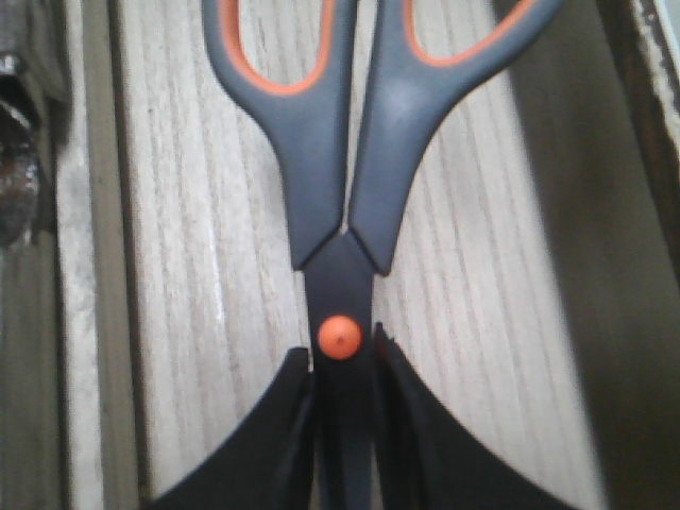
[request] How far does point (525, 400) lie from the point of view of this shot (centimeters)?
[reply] It's roughly 19.7 cm from the lens.
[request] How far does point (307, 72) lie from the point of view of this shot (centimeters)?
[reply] It's roughly 20.5 cm from the lens.
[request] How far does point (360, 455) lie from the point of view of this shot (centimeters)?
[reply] It's roughly 11.4 cm from the lens.
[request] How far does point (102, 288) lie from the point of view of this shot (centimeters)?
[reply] It's roughly 14.0 cm from the lens.
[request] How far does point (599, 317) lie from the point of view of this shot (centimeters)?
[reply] It's roughly 19.4 cm from the lens.
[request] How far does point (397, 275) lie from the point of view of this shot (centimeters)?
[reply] It's roughly 19.7 cm from the lens.
